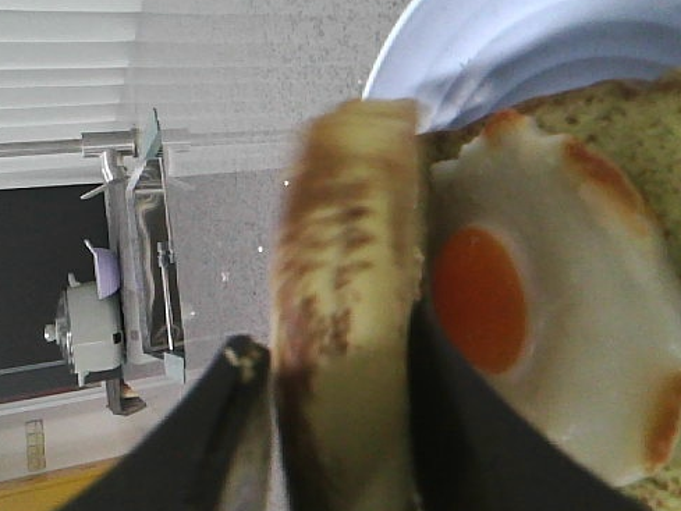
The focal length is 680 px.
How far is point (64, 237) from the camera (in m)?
1.985
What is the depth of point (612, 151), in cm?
14.1
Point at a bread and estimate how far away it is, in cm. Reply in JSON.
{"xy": [347, 284], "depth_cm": 10.6}
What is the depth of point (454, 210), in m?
0.189
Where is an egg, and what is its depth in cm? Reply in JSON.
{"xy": [546, 295], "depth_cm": 15.4}
